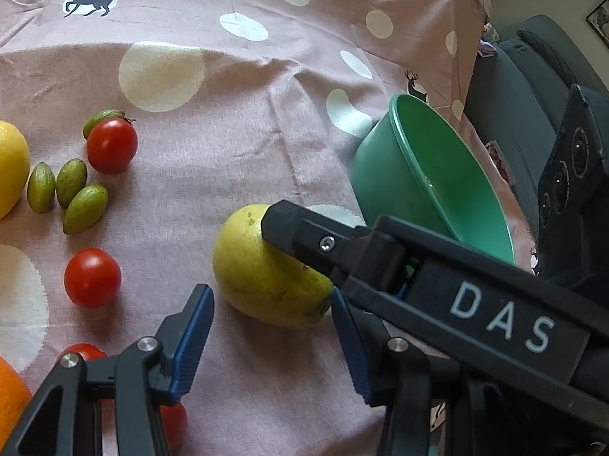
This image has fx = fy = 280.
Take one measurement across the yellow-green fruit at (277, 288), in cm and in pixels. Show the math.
Real size ≈ 5.9 cm
Opposite edges: (224, 224), (308, 326)
Apparent size = sqrt((308 - 224)^2 + (326 - 224)^2) = 132 px
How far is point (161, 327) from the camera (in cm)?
8.7
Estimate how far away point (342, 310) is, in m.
0.100
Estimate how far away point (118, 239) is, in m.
0.133
